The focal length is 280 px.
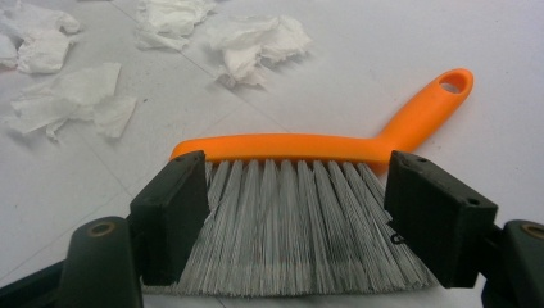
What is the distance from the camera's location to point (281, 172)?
0.134 meters

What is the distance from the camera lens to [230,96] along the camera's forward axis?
0.624 ft

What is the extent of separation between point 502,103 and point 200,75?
0.213 m

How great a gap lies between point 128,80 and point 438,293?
8.70 inches

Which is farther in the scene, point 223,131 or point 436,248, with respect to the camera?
point 223,131

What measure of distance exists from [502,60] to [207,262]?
0.262 meters

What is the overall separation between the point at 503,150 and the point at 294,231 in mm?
150

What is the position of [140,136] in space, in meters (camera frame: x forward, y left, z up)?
(0.170, 0.080, 0.010)

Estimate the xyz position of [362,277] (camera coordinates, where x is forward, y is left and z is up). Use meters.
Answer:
(0.097, -0.032, -0.044)

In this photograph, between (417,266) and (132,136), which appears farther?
(132,136)

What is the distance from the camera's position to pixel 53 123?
0.571 feet

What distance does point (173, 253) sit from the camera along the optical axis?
0.070 m

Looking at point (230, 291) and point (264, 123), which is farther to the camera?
point (264, 123)

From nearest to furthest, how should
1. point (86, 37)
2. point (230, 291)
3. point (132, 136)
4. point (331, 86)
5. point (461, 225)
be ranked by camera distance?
point (461, 225) → point (230, 291) → point (132, 136) → point (331, 86) → point (86, 37)

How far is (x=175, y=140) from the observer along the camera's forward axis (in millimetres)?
169

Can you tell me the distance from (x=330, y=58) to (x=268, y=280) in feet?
0.568

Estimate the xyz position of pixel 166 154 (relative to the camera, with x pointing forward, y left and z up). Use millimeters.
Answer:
(163, 62, -1)

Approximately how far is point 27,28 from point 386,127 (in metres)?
0.274

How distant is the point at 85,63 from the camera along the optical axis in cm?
20.8

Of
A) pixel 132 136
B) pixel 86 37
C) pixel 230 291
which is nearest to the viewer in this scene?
pixel 230 291

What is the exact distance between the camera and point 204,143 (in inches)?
5.55

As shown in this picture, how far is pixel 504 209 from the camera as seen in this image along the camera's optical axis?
0.149m

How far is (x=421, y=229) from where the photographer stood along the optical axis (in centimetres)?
7.9
